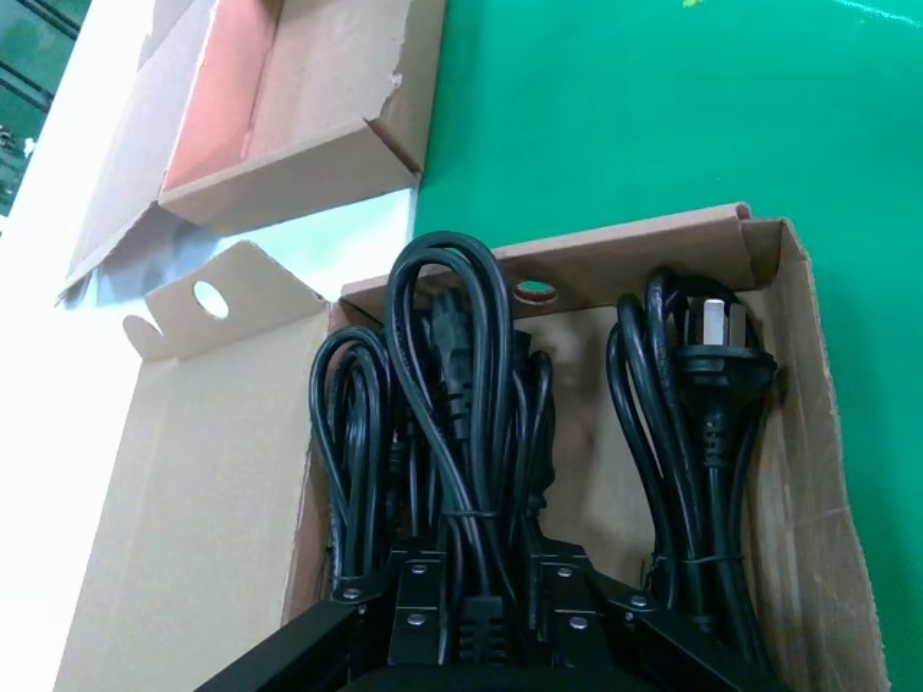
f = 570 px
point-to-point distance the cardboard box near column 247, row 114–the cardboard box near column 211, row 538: 12.7in.
